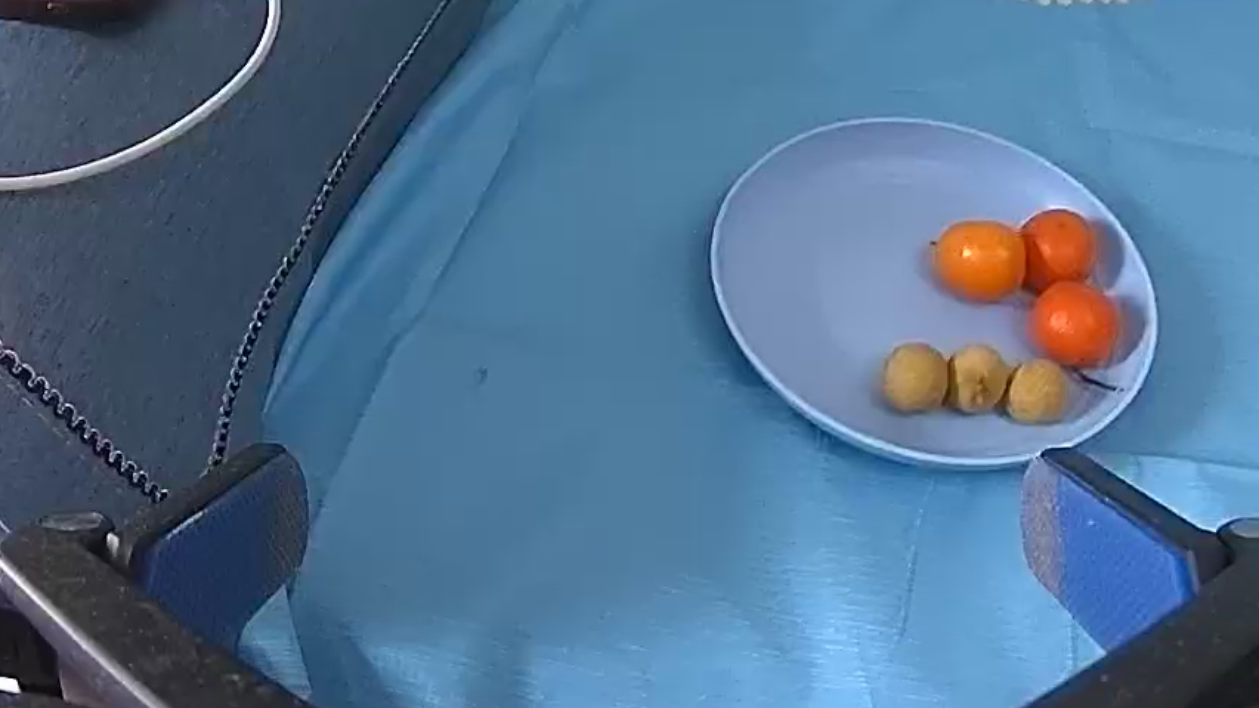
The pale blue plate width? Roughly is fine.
8 in

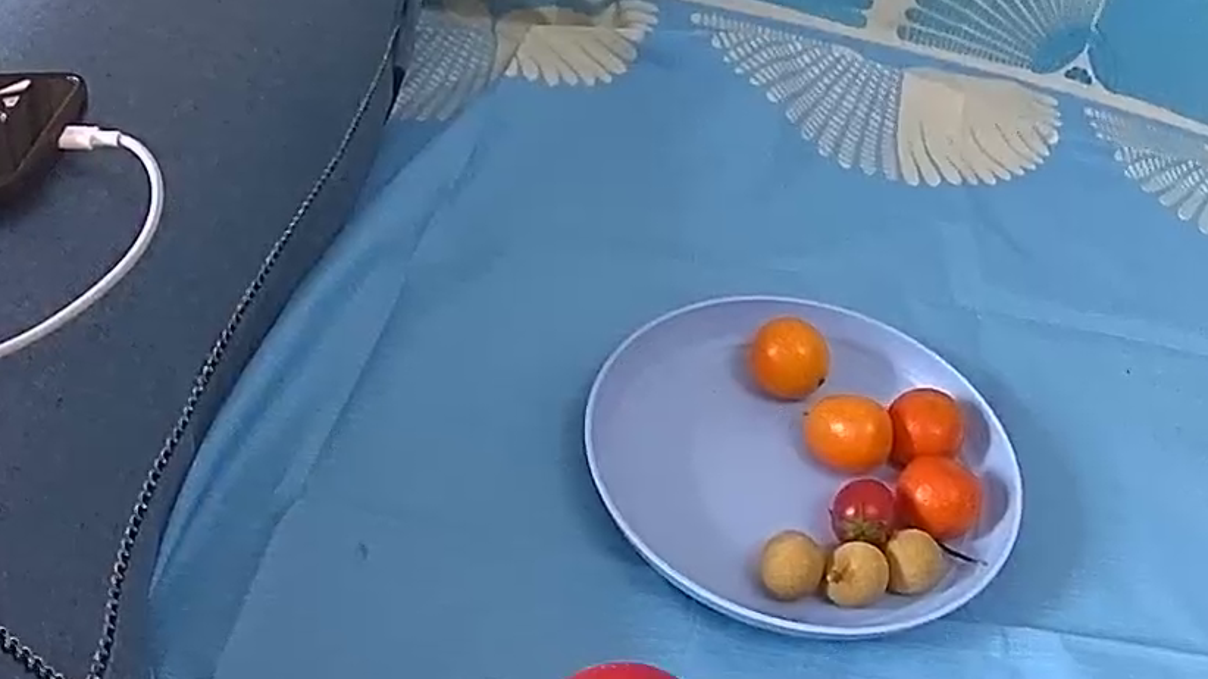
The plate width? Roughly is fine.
8 in

